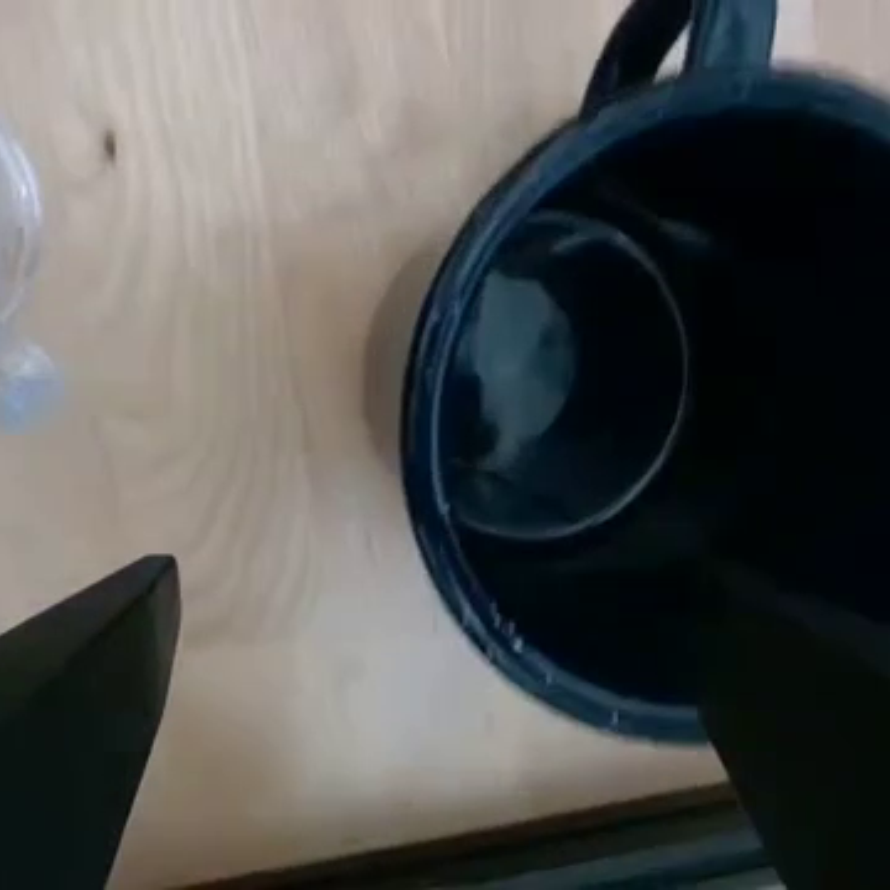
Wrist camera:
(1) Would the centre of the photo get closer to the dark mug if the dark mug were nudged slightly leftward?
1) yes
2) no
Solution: 1
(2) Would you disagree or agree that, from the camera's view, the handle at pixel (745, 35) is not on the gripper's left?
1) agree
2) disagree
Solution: 1
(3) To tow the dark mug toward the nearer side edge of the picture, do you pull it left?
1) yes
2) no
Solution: 2
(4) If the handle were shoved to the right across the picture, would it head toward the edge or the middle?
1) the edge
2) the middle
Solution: 1
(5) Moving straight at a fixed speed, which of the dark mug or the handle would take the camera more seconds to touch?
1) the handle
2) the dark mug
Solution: 2
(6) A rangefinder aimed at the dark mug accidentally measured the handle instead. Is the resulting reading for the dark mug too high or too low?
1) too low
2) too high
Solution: 1
